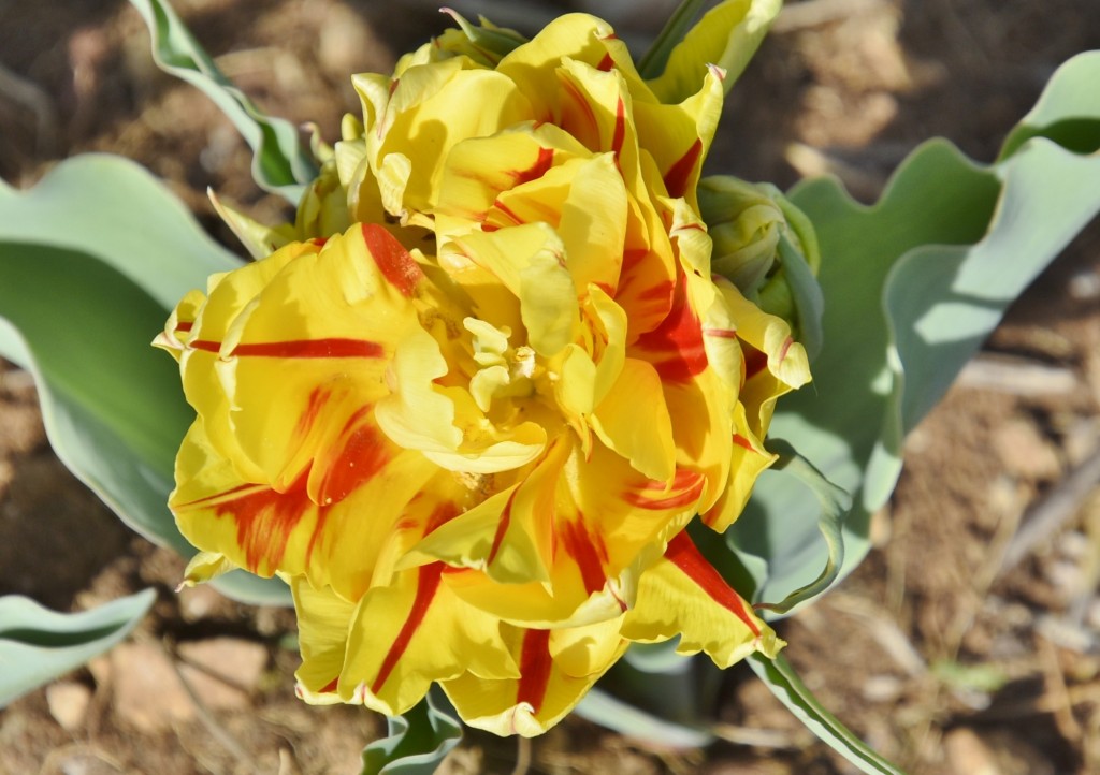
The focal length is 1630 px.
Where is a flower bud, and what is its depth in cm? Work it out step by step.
Location: (758, 240)
Edge pixels: (718, 175), (804, 324)
Size in the image = √((804 − 718)² + (324 − 175)²) = 172 px
Physical size ≈ 2.6 cm
Depth = focal length × physical size ÷ size in the image = 1630 × 2.6 ÷ 172 = 24.6 cm
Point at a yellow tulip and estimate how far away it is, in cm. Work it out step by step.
Location: (488, 390)
Edge pixels: (394, 714), (592, 20)
Size in the image = √((592 − 394)² + (714 − 20)²) = 722 px
Physical size ≈ 10.5 cm
Depth = focal length × physical size ÷ size in the image = 1630 × 10.5 ÷ 722 = 23.7 cm
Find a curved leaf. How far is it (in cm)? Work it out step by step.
Location: (826, 522)
Edge pixels: (811, 463), (818, 595)
Size in the image = √((818 − 811)² + (595 − 463)²) = 132 px
Physical size ≈ 2.0 cm
Depth = focal length × physical size ÷ size in the image = 1630 × 2.0 ÷ 132 = 24.7 cm
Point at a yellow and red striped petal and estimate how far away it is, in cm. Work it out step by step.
Location: (537, 678)
Edge pixels: (464, 718), (619, 637)
Size in the image = √((619 − 464)² + (718 − 637)²) = 175 px
Physical size ≈ 2.6 cm
Depth = focal length × physical size ÷ size in the image = 1630 × 2.6 ÷ 175 = 24.2 cm
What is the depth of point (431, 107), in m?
0.235
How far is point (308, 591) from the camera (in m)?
0.249
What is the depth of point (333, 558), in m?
0.244
